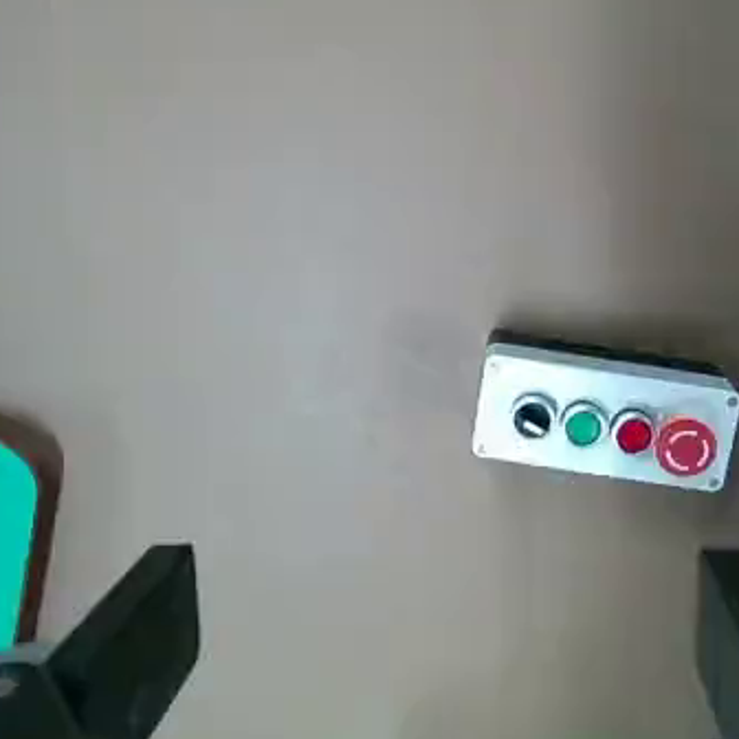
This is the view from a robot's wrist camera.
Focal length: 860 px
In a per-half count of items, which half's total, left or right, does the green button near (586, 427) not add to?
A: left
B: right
A
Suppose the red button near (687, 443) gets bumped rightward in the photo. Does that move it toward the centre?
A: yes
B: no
B
